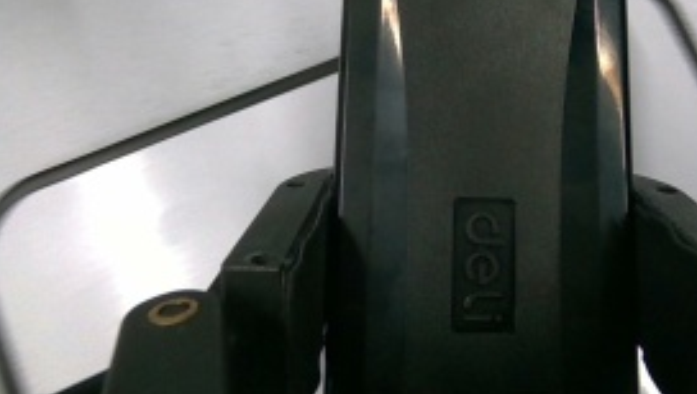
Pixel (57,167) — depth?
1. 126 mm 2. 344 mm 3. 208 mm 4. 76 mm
1

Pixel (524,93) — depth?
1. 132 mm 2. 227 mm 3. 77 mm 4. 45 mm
3

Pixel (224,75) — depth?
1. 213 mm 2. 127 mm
2

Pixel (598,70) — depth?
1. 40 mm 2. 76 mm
2

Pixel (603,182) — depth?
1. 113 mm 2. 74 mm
2

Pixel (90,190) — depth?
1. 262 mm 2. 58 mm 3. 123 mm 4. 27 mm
3

